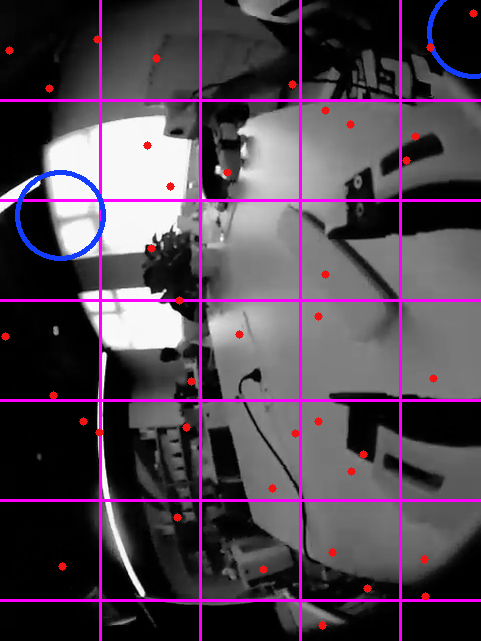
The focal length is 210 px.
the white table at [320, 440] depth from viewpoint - 10 in
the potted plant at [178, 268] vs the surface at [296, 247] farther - The potted plant at [178, 268]
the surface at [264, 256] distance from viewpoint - 18 in
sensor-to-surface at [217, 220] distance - 37 in
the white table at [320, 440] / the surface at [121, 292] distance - 129 in
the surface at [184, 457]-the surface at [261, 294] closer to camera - The surface at [261, 294]
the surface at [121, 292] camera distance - 114 in
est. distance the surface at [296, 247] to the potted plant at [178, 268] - 30 in
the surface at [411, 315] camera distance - 5 in
